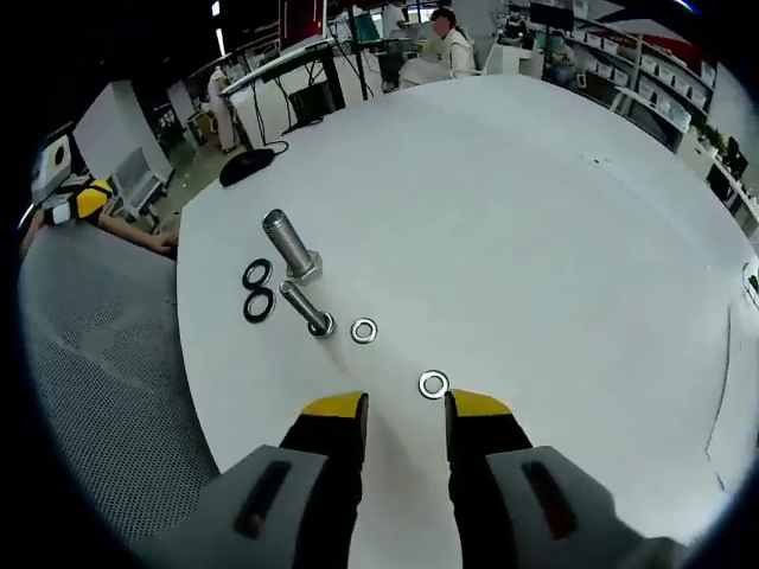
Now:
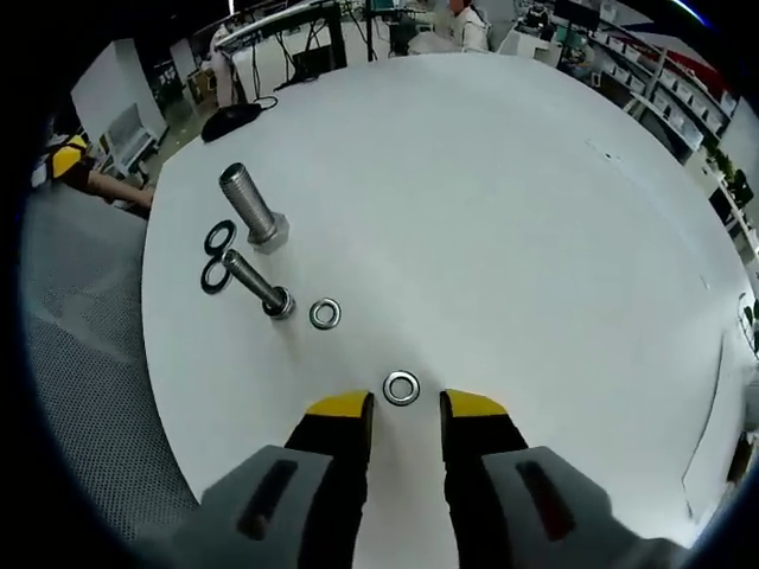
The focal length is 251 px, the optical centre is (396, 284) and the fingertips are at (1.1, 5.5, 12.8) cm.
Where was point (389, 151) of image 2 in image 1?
[401, 188]
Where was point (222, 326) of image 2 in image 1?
[269, 349]
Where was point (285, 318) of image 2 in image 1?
[328, 337]
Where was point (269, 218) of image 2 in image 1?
[306, 256]
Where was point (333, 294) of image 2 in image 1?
[368, 315]
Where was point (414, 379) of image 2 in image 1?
[444, 377]
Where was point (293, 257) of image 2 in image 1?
[328, 287]
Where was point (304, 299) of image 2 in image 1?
[343, 320]
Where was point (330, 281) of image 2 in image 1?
[363, 304]
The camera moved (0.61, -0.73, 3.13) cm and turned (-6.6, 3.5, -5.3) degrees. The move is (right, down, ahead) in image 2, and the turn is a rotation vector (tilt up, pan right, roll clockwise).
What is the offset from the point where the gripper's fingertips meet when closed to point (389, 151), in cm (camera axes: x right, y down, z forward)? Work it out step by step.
In image 1: (401, 188)
Lens distortion: small
With the camera's turn undone = (401, 188) rotated by (6.6, -3.5, 5.3) degrees = (396, 153)
Disparity in x = 396 - 389 = 7 px, too small to triangulate
Estimated depth ~ 21.4 cm
Right of the camera ~ -0.7 cm
Down from the camera ~ -12.6 cm
Offset = (right, down, depth) - fingertips = (-0.7, -12.6, 21.4) - (1.1, 5.5, 12.8) = (-1.8, -18.1, 8.6) cm
Between the fingers? no
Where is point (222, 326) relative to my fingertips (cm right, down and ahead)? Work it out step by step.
In image 1: (269, 349)
Lens distortion: too large to triangulate
Estimated depth ~ 14.3 cm
Right of the camera ~ -12.2 cm
Down from the camera ~ 3.0 cm
Offset = (right, down, depth) - fingertips = (-12.2, 3.0, 14.3) - (1.1, 5.5, 12.8) = (-13.3, -2.5, 1.5) cm
Between the fingers? no
